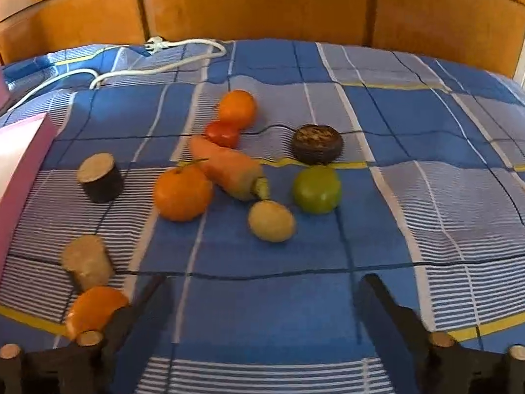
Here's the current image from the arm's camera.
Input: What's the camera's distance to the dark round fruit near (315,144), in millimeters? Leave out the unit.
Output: 235
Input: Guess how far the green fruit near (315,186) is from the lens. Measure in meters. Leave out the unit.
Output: 0.193
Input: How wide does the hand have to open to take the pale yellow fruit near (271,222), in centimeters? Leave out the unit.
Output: 2.9
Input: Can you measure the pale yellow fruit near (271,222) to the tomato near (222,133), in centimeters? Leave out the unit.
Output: 10.9
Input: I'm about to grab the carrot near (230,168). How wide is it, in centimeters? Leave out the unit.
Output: 2.9
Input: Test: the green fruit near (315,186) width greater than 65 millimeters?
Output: no
